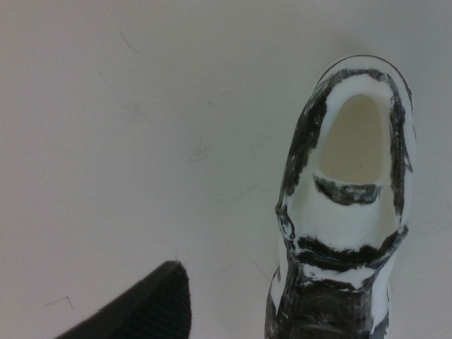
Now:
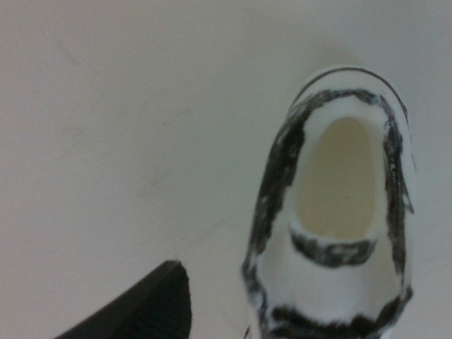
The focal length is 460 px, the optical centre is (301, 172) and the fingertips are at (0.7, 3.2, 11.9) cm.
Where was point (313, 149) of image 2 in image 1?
[332, 121]
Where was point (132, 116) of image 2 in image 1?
[182, 96]
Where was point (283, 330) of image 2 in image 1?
[307, 255]
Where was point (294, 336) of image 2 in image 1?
[315, 261]
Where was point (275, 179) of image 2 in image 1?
[302, 142]
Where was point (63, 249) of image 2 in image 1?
[123, 204]
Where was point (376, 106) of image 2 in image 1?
[383, 83]
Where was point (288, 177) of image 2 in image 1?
[312, 141]
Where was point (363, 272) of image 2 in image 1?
[370, 211]
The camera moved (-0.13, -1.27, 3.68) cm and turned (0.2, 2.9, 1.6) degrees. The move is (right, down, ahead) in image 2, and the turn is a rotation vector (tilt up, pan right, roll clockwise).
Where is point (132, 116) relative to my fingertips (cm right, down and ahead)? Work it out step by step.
Match in image 1: (182, 96)
Lens distortion: small
With the camera's turn undone = (182, 96) rotated by (-0.2, -2.9, -1.6) degrees = (155, 100)
Shift in x = 155 - 132 = 23 px
Pixels from centre = 155 - 301 = -146 px
Depth = (focal length * move right - pixels from centre * move ahead) / shift = (460 * (-0.13) - (-146) * 3.68) / 23 = (-59.8 - (-537.28)) / 23 = 477.48 / 23 = 20.8 cm
Right of the camera = (x - centre x) * depth / focal length = (132 - 301) * 20.8 / 460 = -7.6 cm
Down from the camera = (y - centre y) * depth / focal length = (116 - 172) * 20.8 / 460 = -2.5 cm
Offset = (right, down, depth) - fingertips = (-7.6, -2.5, 20.8) - (0.7, 3.2, 11.9) = (-8.3, -5.7, 8.9) cm
Between the fingers? no
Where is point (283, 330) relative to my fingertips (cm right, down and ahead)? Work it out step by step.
Match in image 1: (307, 255)
Lens distortion: small
With the camera's turn undone = (307, 255) rotated by (-0.2, -2.9, -1.6) degrees = (286, 257)
Shift in y = 257 - 330 = -73 px
Pixels from centre = 257 - 172 = 85 px
Depth = (focal length * move down - pixels from centre * move ahead) / shift = (460 * (-1.27) - 85 * 3.68) / (-73) = (-584.2 - 312.8) / (-73) = -897 / (-73) = 12.3 cm
Right of the camera = (x - centre x) * depth / focal length = (283 - 301) * 12.3 / 460 = -0.5 cm
Down from the camera = (y - centre y) * depth / focal length = (330 - 172) * 12.3 / 460 = 4.2 cm
Offset = (right, down, depth) - fingertips = (-0.5, 4.2, 12.3) - (0.7, 3.2, 11.9) = (-1.2, 1.0, 0.4) cm
Between the fingers? maybe
